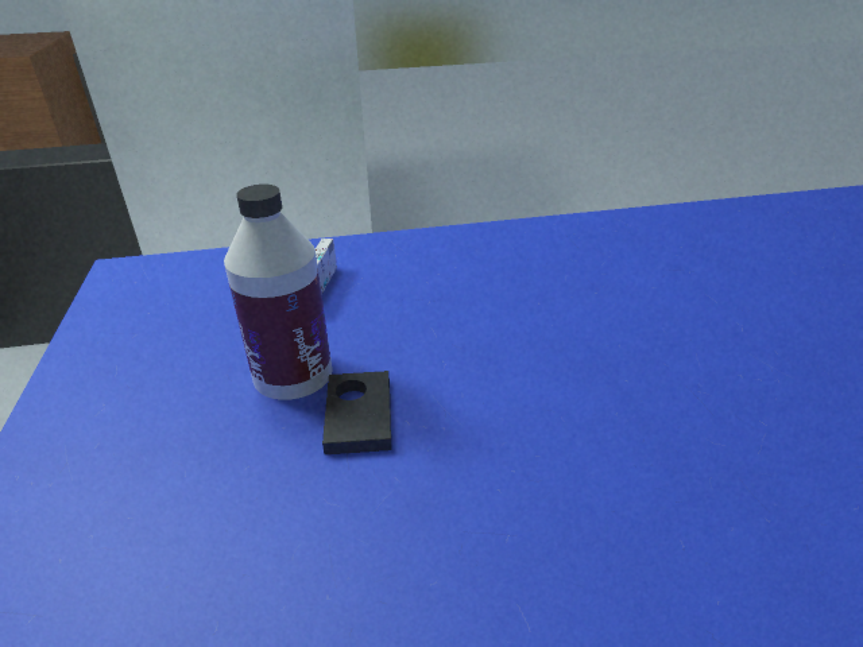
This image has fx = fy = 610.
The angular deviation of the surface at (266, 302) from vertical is 0 degrees.
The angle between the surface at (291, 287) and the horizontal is 90 degrees.
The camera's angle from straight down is 55 degrees.
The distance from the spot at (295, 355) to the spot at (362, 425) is 3 inches.
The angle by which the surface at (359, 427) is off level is 0 degrees.
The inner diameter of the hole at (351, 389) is 1 inch.
